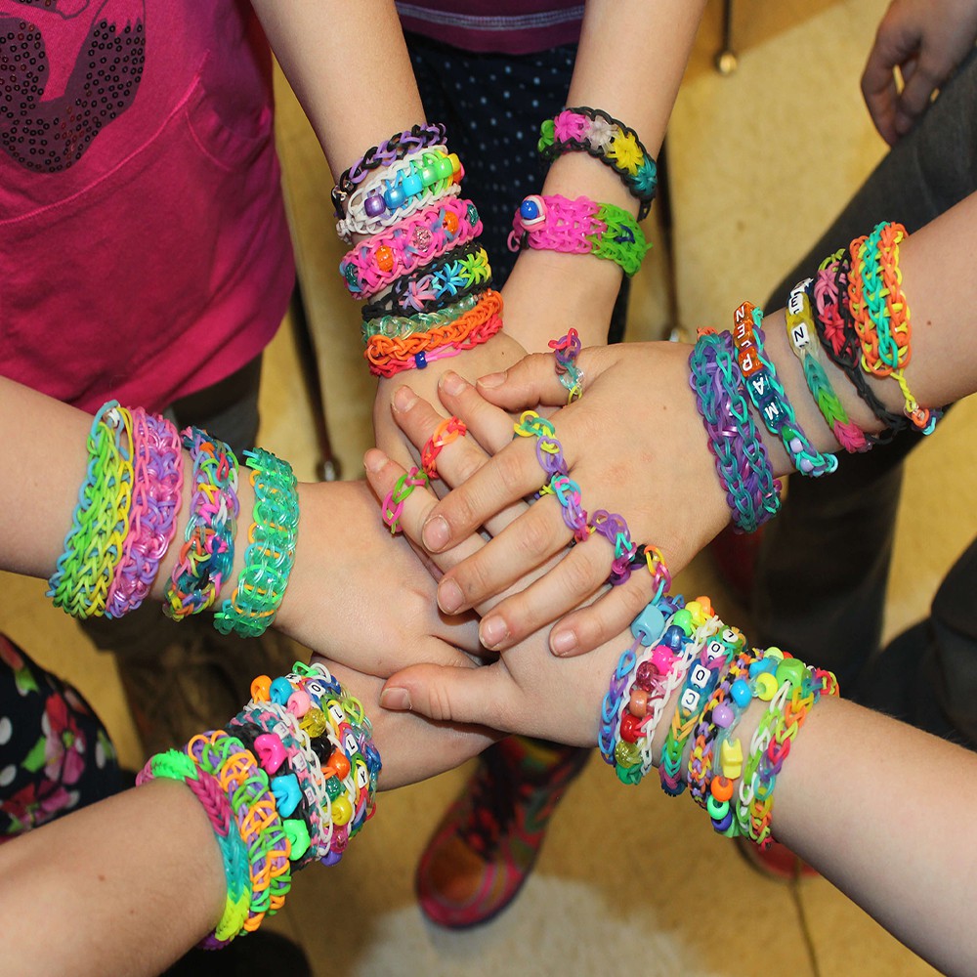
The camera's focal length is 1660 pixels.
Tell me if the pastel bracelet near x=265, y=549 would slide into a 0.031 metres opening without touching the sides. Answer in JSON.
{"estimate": true}
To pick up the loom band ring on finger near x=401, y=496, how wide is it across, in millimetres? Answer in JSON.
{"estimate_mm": 5}
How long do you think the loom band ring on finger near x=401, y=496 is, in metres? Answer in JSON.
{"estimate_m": 0.019}
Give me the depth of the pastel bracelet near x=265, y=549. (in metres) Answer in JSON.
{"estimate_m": 0.471}
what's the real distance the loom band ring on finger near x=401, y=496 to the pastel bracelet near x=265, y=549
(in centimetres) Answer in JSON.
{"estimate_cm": 4.3}
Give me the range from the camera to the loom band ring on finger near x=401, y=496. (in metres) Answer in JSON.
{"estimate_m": 0.487}
